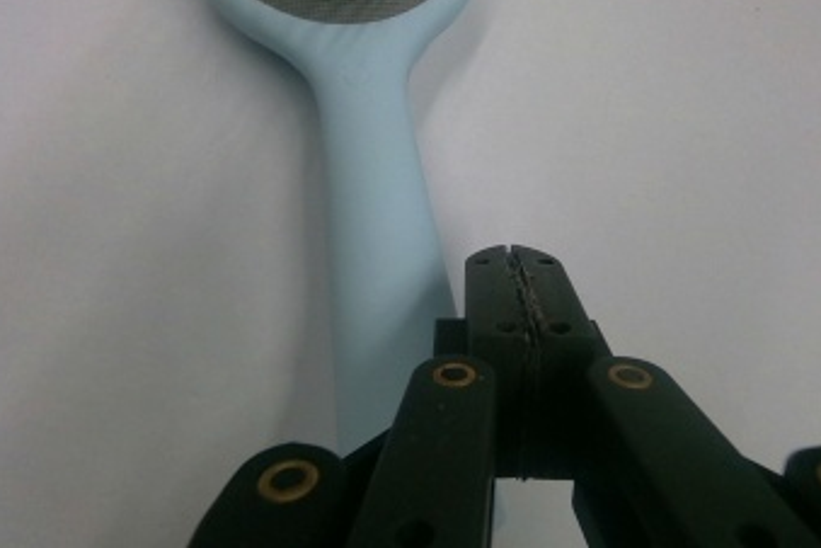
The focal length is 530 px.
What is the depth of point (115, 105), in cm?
12.3
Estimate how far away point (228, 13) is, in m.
0.12
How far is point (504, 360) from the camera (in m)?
0.07
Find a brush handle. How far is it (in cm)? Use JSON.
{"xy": [388, 277], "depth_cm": 9.1}
